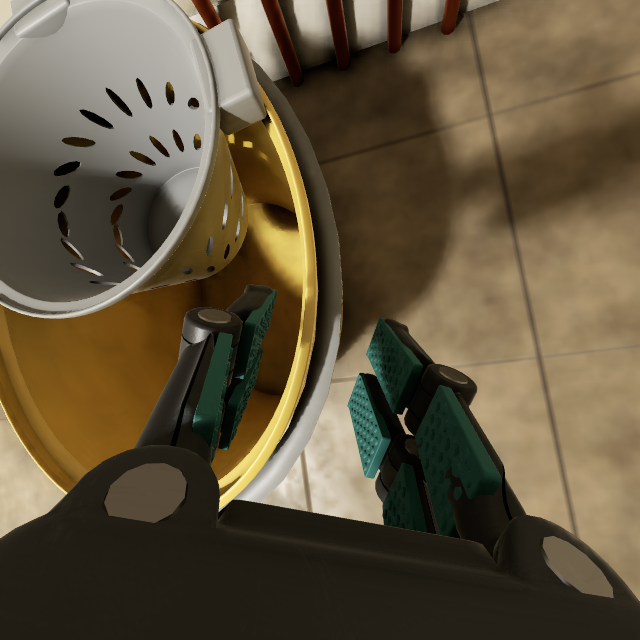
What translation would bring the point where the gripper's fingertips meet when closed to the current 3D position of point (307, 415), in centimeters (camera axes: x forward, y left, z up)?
(6.2, 0.6, -4.0)

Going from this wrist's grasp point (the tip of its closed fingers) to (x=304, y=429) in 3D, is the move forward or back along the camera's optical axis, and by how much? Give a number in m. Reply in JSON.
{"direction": "forward", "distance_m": 0.062}

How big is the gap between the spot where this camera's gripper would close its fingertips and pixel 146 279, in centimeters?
11.7

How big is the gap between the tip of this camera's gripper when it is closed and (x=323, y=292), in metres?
0.077

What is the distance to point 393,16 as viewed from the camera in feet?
1.270

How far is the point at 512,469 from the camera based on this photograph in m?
0.376

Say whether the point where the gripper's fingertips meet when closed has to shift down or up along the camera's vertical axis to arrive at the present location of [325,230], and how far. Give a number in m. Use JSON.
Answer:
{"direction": "up", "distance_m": 0.080}

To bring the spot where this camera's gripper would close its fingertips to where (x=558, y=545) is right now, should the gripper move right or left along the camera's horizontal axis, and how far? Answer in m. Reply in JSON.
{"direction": "right", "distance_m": 0.036}

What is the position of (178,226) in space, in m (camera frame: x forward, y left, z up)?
(0.171, 0.082, 0.054)

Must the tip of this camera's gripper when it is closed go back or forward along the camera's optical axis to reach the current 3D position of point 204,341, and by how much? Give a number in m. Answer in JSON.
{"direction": "back", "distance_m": 0.052}

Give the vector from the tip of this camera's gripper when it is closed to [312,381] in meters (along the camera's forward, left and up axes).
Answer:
(0.063, 0.003, -0.019)

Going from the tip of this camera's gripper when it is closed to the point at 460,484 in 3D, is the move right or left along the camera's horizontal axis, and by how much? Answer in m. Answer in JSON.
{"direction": "right", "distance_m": 0.031}

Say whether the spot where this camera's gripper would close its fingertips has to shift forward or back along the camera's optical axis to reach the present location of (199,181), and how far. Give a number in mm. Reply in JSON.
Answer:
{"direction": "forward", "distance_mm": 41}

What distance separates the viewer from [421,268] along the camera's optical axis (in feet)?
1.356

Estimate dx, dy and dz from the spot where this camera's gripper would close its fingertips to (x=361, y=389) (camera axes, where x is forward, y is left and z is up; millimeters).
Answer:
(10, -21, -11)

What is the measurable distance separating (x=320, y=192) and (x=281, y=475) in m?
0.187

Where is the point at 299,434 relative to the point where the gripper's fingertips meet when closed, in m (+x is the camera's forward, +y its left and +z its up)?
(0.063, 0.011, -0.052)

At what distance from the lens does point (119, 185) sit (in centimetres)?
30.2
